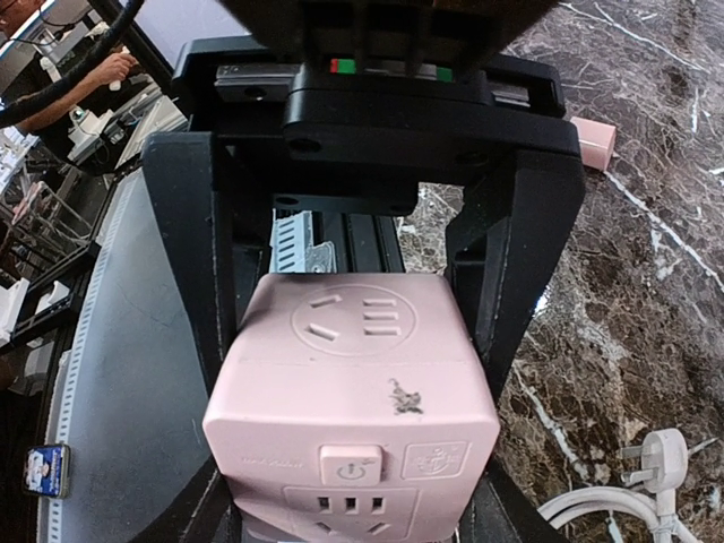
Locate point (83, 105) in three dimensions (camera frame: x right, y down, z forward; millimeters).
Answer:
(-822, -511, 919)

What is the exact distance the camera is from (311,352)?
8.3 cm

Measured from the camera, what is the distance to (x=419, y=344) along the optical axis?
8.5 centimetres

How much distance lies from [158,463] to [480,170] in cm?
37.0

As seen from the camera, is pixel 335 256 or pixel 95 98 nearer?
pixel 335 256

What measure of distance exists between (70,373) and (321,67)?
22.75 inches

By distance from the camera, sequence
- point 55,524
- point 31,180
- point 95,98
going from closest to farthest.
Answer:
point 55,524 < point 95,98 < point 31,180

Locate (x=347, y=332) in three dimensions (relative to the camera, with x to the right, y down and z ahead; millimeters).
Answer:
(-1, 14, 89)

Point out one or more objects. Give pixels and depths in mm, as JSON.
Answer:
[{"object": "small pink block", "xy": [593, 140], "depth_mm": 270}, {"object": "plug", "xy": [662, 459], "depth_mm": 144}]

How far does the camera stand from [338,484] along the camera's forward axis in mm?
74

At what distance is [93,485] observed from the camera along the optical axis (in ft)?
1.074

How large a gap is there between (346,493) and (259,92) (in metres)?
0.096

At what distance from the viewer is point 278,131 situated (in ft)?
0.288

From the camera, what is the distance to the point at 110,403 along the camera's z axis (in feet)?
1.243

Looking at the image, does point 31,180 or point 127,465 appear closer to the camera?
point 127,465

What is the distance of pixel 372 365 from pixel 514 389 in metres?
0.193

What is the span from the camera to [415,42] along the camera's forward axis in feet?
0.214

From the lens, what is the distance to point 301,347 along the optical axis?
0.276 feet
